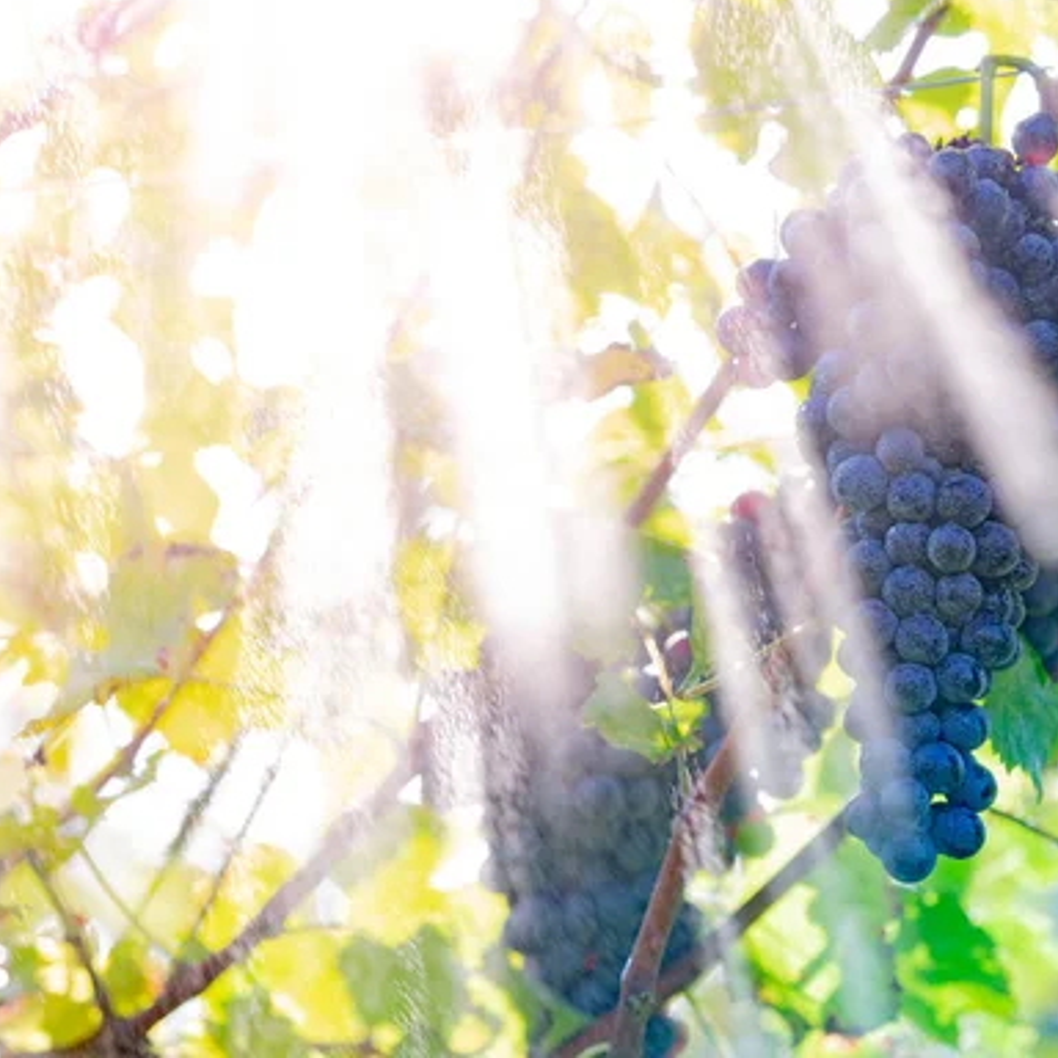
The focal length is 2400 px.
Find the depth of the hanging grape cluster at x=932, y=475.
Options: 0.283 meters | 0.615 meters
0.615 meters
